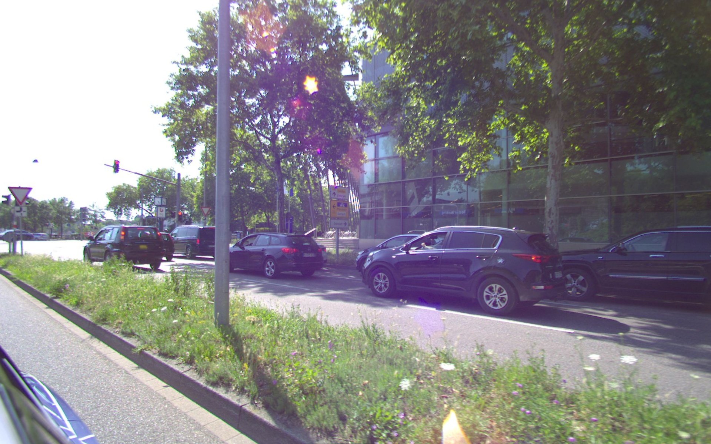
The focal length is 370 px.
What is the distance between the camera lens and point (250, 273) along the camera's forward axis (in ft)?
42.5

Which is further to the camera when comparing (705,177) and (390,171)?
(390,171)

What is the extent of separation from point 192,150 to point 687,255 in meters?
23.1

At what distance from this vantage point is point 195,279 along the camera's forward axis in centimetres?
1094

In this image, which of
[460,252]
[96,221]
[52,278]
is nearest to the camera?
[460,252]

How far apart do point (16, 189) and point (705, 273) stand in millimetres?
21713

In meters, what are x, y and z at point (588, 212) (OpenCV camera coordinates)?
(13.01, -0.46, 20.11)

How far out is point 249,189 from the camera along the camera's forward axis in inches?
2026

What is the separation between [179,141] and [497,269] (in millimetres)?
19340

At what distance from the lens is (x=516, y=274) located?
21.5 feet

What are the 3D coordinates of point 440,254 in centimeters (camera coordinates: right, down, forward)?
(183, 66, 746)

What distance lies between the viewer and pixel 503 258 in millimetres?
6670

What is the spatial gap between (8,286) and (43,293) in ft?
11.3

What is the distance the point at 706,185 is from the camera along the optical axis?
668 inches

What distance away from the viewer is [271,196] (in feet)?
187

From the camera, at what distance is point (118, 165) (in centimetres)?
2417

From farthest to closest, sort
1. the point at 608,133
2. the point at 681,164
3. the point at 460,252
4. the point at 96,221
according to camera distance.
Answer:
the point at 96,221 → the point at 681,164 → the point at 608,133 → the point at 460,252

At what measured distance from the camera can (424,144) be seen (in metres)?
17.6

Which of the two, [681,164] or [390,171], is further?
[390,171]

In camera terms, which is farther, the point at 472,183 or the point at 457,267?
the point at 472,183

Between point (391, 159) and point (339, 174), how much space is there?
40.3ft

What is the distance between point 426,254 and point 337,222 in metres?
12.5

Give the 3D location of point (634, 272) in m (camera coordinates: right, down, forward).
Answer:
(6.21, 1.09, 8.05)
